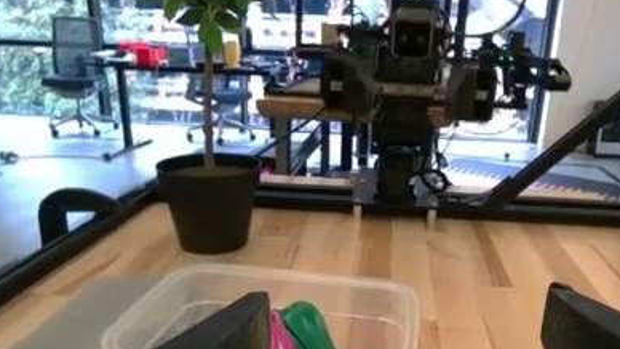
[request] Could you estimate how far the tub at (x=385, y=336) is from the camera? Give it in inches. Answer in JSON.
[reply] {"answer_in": 13.6}
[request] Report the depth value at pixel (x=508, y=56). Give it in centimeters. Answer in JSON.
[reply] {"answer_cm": 196.8}
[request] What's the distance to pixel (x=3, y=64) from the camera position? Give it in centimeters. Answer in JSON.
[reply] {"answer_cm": 466.9}
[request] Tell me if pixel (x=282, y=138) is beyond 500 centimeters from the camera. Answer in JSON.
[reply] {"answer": false}
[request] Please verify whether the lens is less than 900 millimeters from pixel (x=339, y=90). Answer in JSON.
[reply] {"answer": true}
